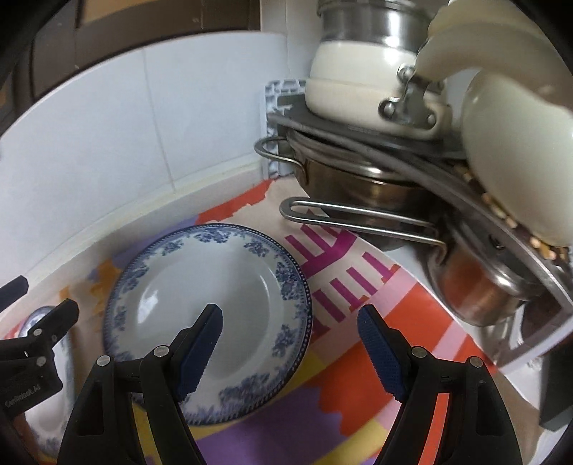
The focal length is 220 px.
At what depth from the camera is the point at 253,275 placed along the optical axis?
0.215m

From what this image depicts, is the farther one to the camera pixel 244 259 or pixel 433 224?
pixel 244 259

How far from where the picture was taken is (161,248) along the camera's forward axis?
23.2 centimetres

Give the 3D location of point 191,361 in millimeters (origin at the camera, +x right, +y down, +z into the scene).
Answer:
(-38, 45, 71)

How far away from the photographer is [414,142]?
0.150m

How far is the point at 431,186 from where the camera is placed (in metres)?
0.128

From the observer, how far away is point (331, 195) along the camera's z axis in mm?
213

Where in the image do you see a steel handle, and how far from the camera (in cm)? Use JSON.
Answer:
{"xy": [370, 229], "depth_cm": 17.1}

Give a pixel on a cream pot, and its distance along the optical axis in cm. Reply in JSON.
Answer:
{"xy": [376, 82], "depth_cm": 13.2}

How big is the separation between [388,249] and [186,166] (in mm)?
266

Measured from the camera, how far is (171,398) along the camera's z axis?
0.158ft

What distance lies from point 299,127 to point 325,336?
20.2cm

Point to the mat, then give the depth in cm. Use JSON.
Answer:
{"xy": [412, 316], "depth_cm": 18.2}

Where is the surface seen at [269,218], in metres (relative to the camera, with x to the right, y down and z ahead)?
(-0.026, -0.036, 0.278)

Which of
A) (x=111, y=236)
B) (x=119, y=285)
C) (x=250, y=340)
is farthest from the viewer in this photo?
(x=111, y=236)

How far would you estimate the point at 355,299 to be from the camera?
0.659 feet

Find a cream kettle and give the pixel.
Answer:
(516, 154)

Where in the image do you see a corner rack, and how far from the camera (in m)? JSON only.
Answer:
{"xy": [410, 155], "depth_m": 0.145}

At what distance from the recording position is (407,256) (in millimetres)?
238

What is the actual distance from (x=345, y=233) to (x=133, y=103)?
0.275 metres

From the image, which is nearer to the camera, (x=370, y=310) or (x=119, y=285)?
(x=370, y=310)

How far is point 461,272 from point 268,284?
0.609 feet
